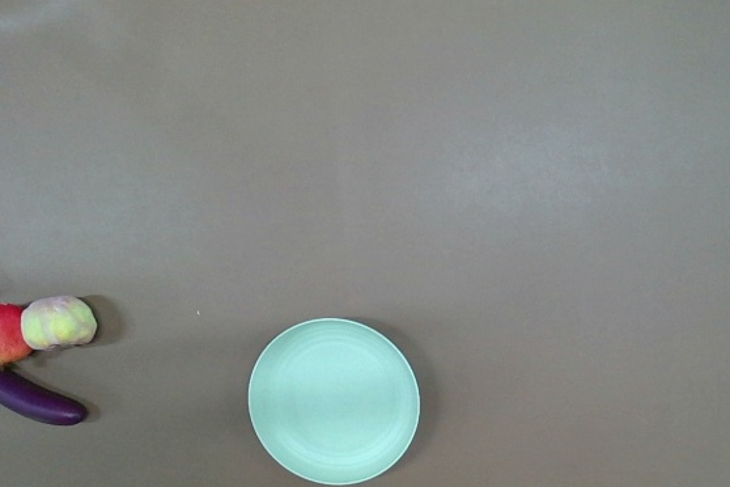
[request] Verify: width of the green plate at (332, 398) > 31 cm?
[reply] nope
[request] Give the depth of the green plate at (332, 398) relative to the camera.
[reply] 67.1 cm
